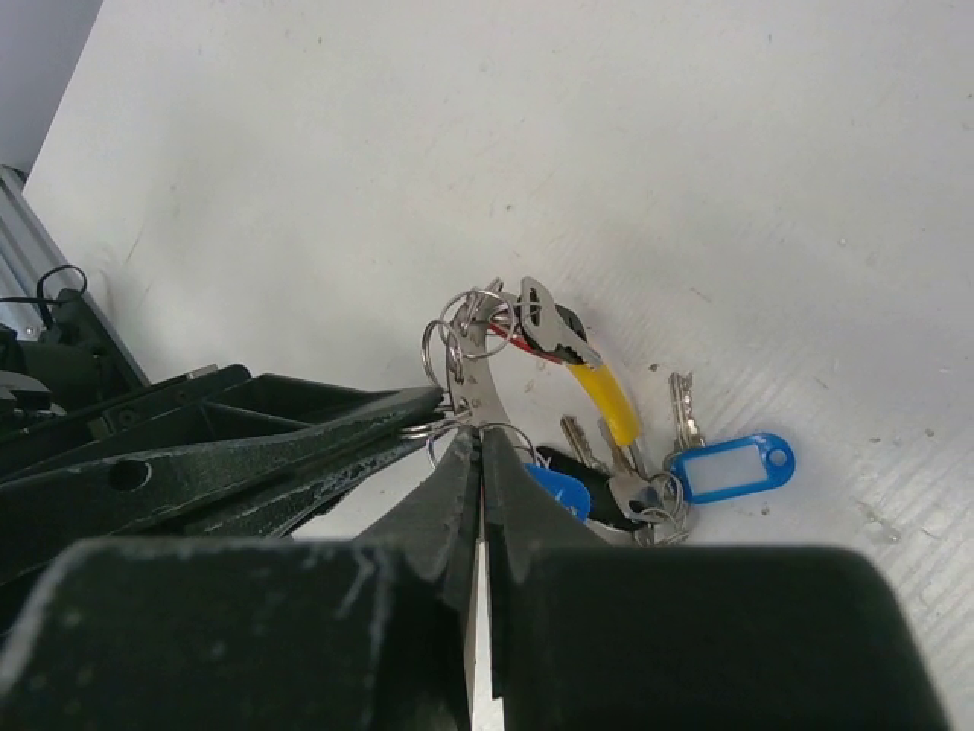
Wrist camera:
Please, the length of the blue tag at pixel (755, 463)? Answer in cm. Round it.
Approximately 4 cm.
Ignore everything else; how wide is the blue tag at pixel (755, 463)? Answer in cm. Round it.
2 cm, roughly.
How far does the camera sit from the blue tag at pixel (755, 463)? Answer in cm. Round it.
It's 23 cm away.
